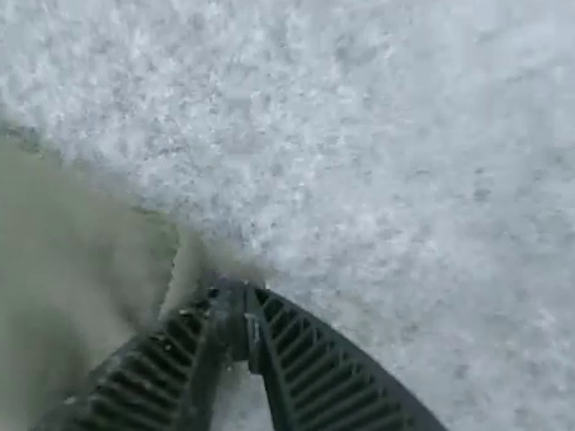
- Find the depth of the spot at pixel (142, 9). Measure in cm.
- About 14.2 cm.
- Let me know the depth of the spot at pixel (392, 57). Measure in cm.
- About 15.1 cm.
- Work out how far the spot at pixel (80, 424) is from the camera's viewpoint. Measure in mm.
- About 87 mm.
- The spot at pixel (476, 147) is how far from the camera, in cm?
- About 15.9 cm.
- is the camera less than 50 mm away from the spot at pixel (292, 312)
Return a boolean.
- False
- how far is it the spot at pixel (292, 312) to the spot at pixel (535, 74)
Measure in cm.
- About 9.8 cm.
